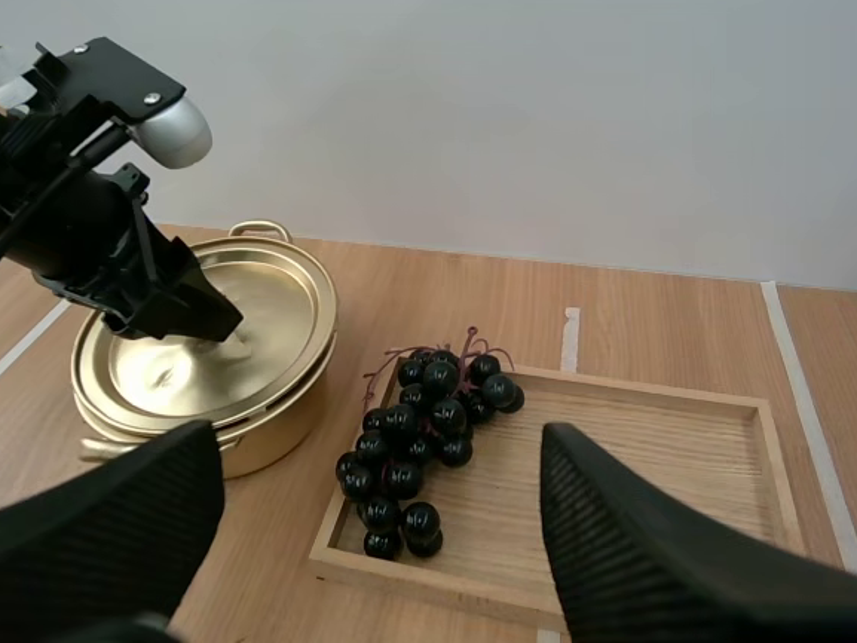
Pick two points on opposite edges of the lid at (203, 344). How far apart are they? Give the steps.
True size ~ 16.4 cm
Edges: (97, 415), (321, 266)
Apparent size = sqrt((321 - 97)**2 + (415 - 266)**2) = 269 px
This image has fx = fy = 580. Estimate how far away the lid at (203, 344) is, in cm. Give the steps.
Depth = focal length * true size / apparent size = 580 * 16.4 / 269 = 35.4 cm
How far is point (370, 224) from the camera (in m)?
0.544
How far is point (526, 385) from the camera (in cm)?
40.7
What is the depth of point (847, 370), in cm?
41.7
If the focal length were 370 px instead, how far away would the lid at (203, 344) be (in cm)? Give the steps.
Depth = focal length * true size / apparent size = 370 * 16.4 / 269 = 22.6 cm
